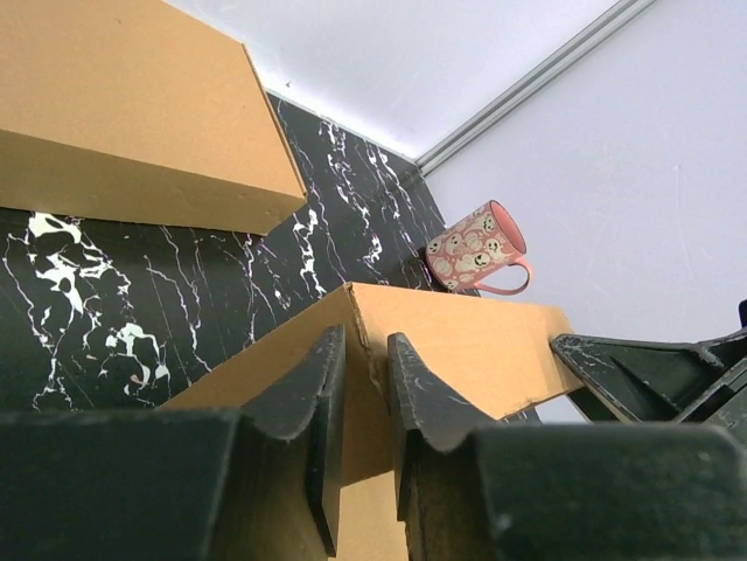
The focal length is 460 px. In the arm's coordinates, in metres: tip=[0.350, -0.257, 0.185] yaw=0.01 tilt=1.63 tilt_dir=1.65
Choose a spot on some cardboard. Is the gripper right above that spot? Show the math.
Cardboard: at (138, 117)
Going straight down, the gripper lands at: (369, 343)
Error right in the image ≈ -0.099 m
Error up in the image ≈ 0.184 m
Image right, in the arm's axes = (cos(yaw), sin(yaw)) = (cos(0.01), sin(0.01)) = (1.000, 0.010)
Image up, in the arm's axes = (-sin(yaw), cos(yaw)) = (-0.010, 1.000)
Move = error right · image right + error up · image up = -0.099 · (1.000, 0.010) + 0.184 · (-0.010, 1.000) = (-0.101, 0.183) m
Goal = tip + move = (0.350, -0.257) + (-0.101, 0.183) = (0.249, -0.074) m
Distance to move = √((-0.101)² + 0.183²) = 0.209 m
Lined up (within 0.02 m)? 0.209 ≥ 0.02, so no
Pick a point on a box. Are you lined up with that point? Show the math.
Box: at (486, 345)
Going straight down, the gripper lands at: (369, 343)
Error right in the image ≈ 0.074 m
Error up in the image ≈ 0.040 m
Image right, in the arm's axes = (cos(yaw), sin(yaw)) = (cos(0.01), sin(0.01)) = (1.000, 0.010)
Image up, in the arm's axes = (-sin(yaw), cos(yaw)) = (-0.010, 1.000)
Move = error right · image right + error up · image up = 0.074 · (1.000, 0.010) + 0.040 · (-0.010, 1.000) = (0.074, 0.041) m
Goal = tip + move = (0.350, -0.257) + (0.074, 0.041) = (0.424, -0.216) m
Distance to move = √(0.074² + 0.041²) = 0.085 m
Lined up (within 0.02 m)? 0.085 ≥ 0.02, so no
